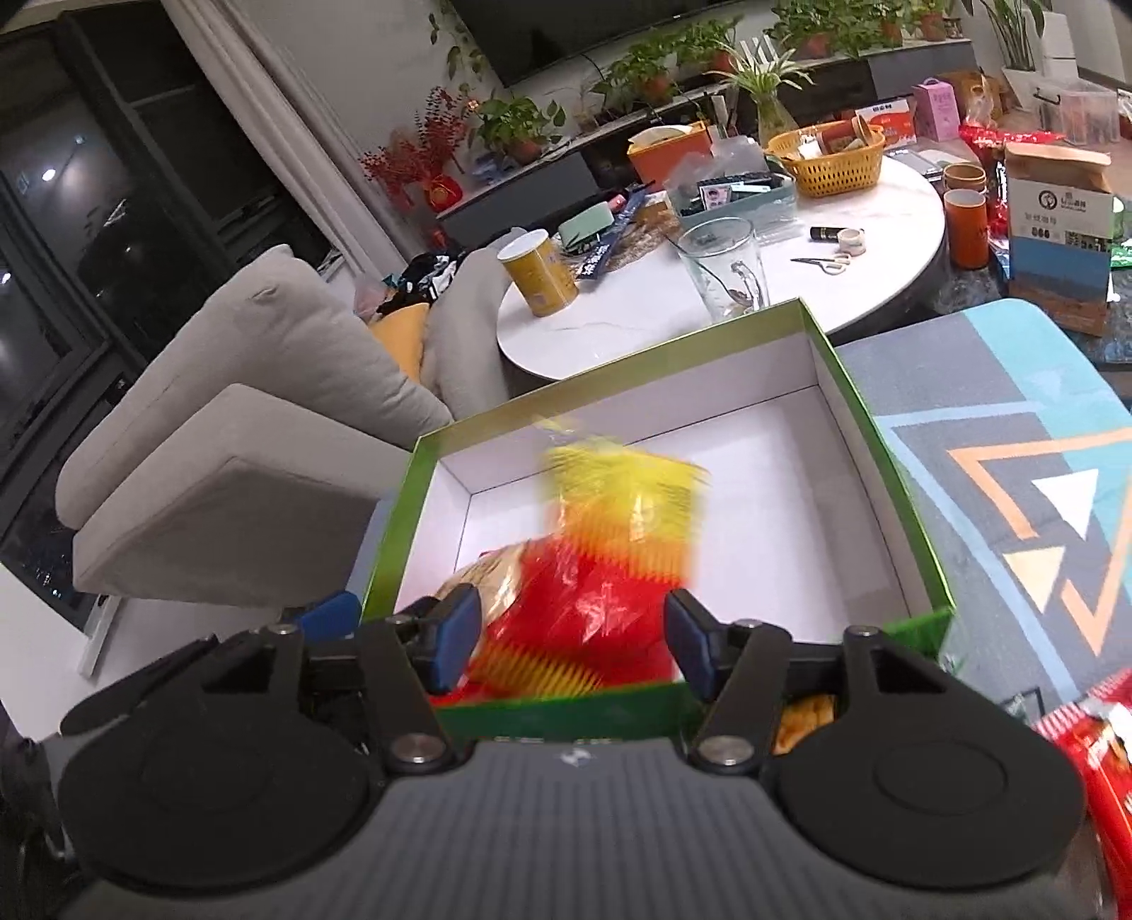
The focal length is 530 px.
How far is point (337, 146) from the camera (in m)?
1.752
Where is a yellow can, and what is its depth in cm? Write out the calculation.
Location: (544, 279)
Edge pixels: (517, 287), (561, 259)
Size in pixels = sqrt((561 - 517)^2 + (287 - 259)^2) = 52 px
Real size: about 7.7 cm
Distance from the camera = focal length * real size / size in pixels = 530 * 7.7 / 52 = 78.5 cm
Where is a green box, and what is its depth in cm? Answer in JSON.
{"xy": [811, 531], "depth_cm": 24.6}
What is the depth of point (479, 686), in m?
0.209
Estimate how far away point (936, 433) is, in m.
0.240
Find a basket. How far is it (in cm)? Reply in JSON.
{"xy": [850, 170], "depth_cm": 59.6}
